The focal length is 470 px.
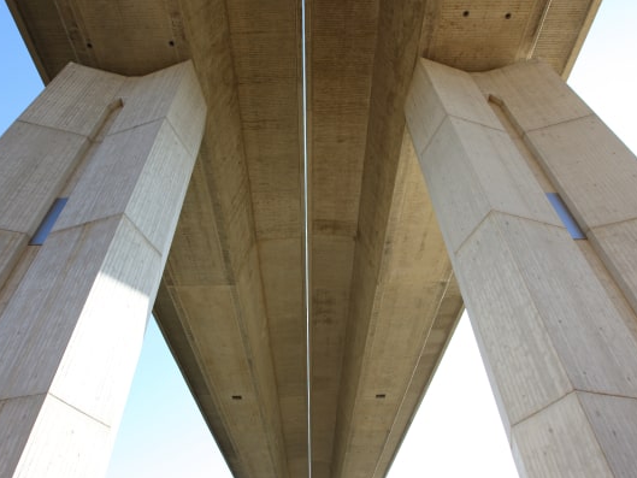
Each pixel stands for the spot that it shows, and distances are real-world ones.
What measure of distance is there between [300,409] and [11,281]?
12193 millimetres

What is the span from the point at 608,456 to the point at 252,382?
384 inches

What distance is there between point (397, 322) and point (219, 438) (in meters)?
7.97

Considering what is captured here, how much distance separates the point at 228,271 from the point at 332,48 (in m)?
4.26

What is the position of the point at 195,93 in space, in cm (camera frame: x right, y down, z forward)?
(-163, -193, 628)

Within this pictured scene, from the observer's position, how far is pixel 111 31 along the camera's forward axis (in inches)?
237

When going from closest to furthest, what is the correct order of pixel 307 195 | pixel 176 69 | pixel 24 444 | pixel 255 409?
pixel 24 444 < pixel 176 69 < pixel 307 195 < pixel 255 409

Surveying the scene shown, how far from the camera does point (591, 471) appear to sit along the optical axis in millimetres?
2648

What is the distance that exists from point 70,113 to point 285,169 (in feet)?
12.0

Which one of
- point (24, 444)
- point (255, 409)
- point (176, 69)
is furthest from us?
point (255, 409)

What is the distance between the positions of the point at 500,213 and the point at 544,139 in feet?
5.69

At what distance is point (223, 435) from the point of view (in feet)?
46.8

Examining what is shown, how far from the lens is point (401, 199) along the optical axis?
754 centimetres

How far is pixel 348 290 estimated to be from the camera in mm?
10713

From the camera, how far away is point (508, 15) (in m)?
6.00

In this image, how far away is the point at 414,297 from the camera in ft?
31.1

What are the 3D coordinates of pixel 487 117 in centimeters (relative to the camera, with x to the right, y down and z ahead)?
(192, -139, 549)

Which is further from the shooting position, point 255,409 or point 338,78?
point 255,409

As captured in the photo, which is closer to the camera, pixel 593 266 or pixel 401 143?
pixel 593 266

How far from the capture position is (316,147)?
8.20 m

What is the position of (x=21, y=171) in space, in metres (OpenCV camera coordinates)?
(-3.03, -0.68, 4.76)

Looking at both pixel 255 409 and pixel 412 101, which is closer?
pixel 412 101

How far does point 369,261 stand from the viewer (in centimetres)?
921
